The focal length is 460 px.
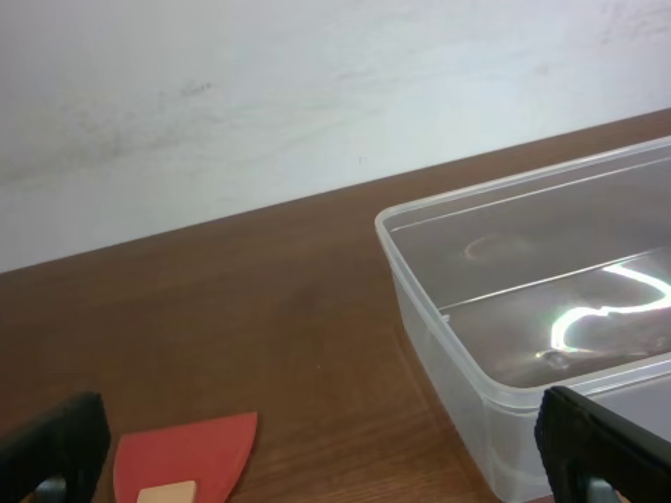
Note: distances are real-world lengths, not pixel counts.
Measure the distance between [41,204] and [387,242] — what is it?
0.492 metres

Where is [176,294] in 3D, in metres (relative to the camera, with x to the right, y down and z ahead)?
(-0.167, 0.045, 0.472)

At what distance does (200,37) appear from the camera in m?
0.518

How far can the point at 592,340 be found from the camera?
32.2 cm

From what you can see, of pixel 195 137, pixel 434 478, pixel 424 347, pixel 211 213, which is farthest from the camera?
pixel 211 213

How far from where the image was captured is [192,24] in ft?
1.676

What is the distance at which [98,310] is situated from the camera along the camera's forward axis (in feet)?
1.540

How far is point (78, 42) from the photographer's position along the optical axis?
49.5cm

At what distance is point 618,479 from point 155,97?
57.5 centimetres

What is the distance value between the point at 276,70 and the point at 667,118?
1.817 ft

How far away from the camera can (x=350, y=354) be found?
1.155 ft

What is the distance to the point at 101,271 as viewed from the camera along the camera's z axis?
0.547m

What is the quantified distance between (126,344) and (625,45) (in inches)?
28.62

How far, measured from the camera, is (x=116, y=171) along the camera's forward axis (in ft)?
1.846

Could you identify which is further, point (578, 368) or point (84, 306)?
point (84, 306)

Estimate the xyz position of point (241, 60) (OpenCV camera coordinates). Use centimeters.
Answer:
(-11.3, -22.8, 53.8)

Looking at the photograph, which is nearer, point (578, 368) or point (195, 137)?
point (578, 368)

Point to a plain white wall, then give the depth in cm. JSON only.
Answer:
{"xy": [157, 97], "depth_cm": 53.6}
